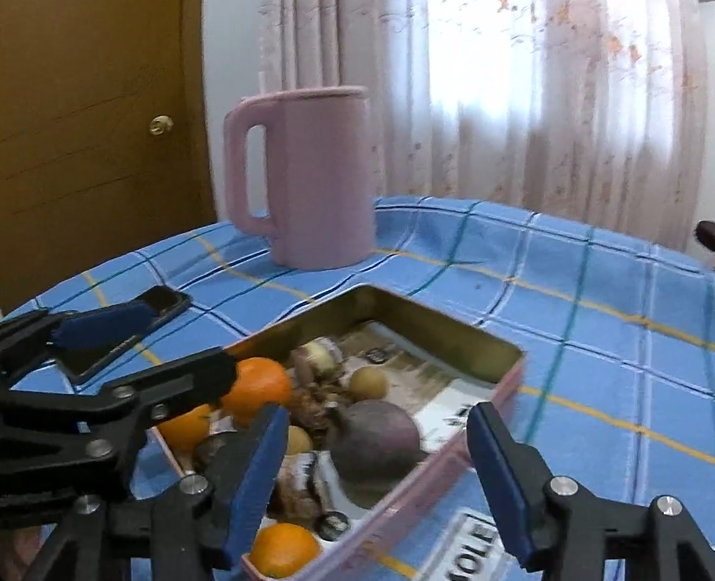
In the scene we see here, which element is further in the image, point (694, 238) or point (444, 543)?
point (694, 238)

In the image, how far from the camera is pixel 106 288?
0.39 meters

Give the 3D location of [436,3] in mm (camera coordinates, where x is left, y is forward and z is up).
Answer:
(-226, 907, 880)

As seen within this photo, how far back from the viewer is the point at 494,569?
0.451 ft

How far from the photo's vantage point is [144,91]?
83.9 centimetres

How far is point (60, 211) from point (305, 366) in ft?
3.36

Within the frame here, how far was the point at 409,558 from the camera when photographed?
0.15 metres

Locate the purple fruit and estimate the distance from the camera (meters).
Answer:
(374, 433), 0.173 meters

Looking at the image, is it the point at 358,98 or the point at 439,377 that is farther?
the point at 358,98

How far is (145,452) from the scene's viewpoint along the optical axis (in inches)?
8.21

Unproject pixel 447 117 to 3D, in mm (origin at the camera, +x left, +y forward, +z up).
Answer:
(-279, 1101, 550)

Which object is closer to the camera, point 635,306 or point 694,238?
point 635,306

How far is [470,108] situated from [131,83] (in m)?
1.05

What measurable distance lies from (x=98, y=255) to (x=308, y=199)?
866 millimetres

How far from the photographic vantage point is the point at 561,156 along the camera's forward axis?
1.21m

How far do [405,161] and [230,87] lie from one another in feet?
1.81

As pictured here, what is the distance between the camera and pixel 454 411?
239mm

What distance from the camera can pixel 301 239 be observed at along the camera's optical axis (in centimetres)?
44.7
